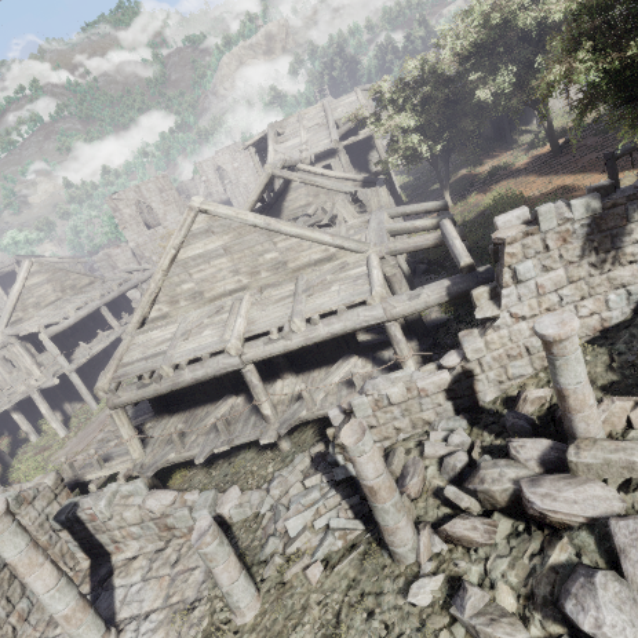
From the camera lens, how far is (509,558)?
6.76 meters

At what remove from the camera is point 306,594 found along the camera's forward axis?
8.58 m

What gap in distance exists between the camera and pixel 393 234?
1502 cm

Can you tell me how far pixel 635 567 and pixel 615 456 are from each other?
55.7 inches

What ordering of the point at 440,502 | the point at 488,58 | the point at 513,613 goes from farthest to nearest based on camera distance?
the point at 488,58 → the point at 440,502 → the point at 513,613

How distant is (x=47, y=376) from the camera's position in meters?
24.5

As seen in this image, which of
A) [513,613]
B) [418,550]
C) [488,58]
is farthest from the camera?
[488,58]

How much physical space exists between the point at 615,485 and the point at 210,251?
38.2ft

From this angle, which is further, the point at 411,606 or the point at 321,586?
the point at 321,586

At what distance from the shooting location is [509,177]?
2175 cm

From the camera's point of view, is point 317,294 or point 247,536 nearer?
point 247,536

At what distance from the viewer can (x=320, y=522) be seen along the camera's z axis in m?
9.36

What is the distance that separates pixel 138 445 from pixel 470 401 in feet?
33.1

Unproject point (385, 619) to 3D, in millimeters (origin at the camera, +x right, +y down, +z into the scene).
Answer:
(1101, 4855, 7345)

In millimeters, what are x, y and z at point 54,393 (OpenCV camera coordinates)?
(-15120, 4190, 26640)

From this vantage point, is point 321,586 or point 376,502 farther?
point 321,586

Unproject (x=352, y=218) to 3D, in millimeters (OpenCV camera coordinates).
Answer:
(1415, -4204, 18016)

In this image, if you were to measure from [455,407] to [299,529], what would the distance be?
14.0 ft

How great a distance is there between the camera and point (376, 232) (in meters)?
14.6

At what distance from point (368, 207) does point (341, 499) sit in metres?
12.2

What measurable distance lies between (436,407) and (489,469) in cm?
244

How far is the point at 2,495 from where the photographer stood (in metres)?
11.5

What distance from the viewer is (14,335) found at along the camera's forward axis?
84.0 ft
